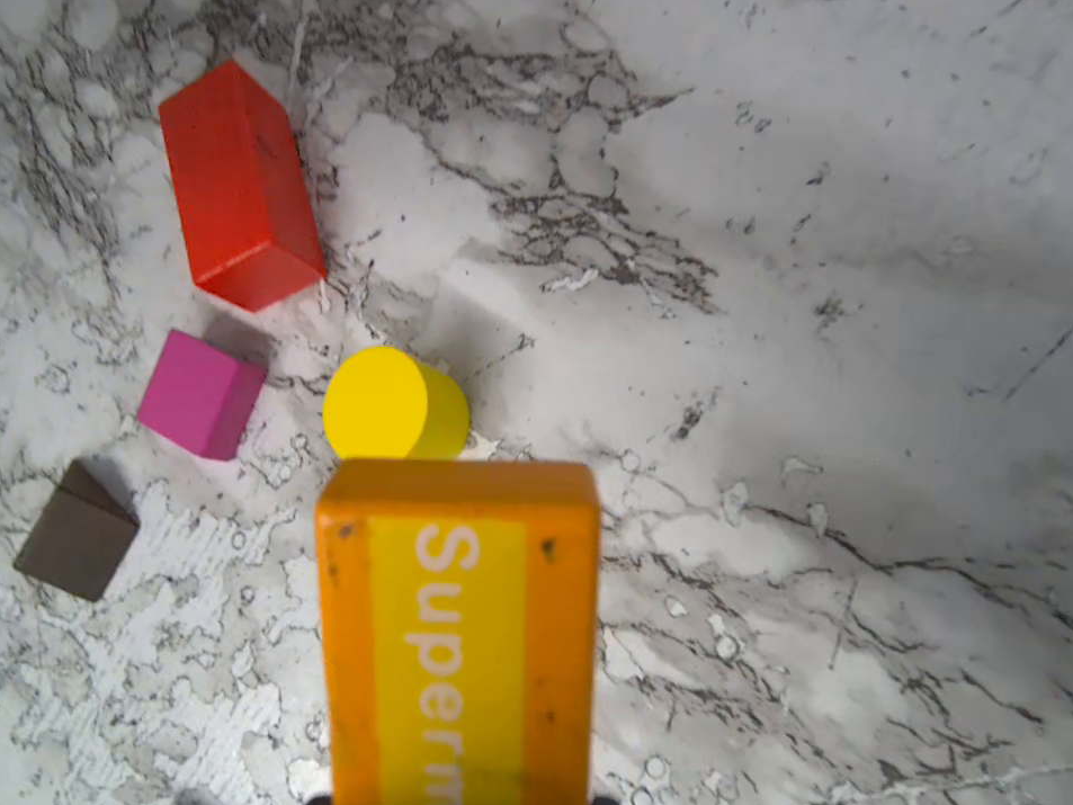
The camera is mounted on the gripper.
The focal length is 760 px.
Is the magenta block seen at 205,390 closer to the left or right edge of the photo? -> Left.
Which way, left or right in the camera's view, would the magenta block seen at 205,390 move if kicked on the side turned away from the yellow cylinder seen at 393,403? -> Right.
